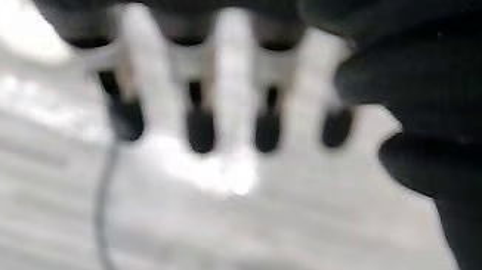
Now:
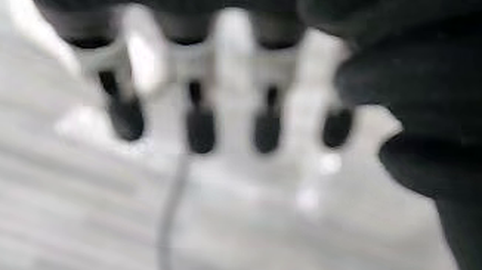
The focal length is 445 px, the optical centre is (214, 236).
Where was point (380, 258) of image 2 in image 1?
[316, 224]
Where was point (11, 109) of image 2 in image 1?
out of view
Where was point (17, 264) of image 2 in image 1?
out of view
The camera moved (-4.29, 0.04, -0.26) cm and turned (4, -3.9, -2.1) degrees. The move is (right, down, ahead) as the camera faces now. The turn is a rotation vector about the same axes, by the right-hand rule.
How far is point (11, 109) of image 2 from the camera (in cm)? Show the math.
In image 1: out of view, so can't triangulate
Estimated depth ≈ 63.5 cm
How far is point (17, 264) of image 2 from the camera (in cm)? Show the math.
In image 1: out of view, so can't triangulate
Estimated depth ≈ 56.3 cm
